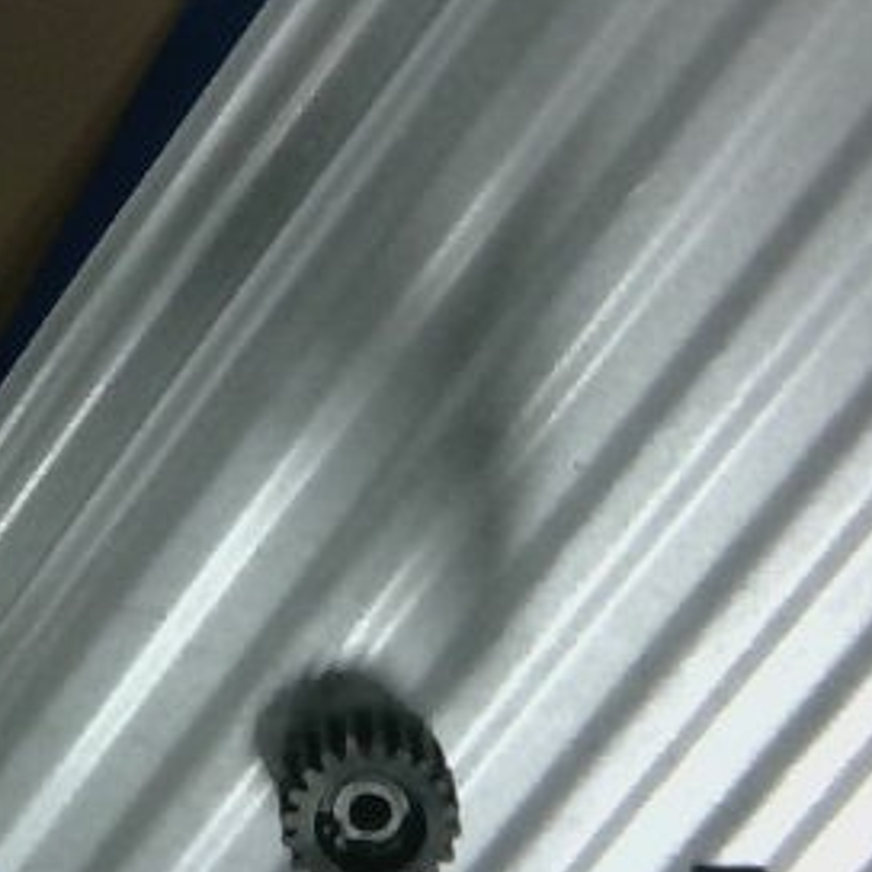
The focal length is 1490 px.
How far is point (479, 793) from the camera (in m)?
0.189
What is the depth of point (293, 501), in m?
0.183
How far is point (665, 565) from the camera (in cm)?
18.3
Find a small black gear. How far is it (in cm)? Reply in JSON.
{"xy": [370, 806], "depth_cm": 18.1}
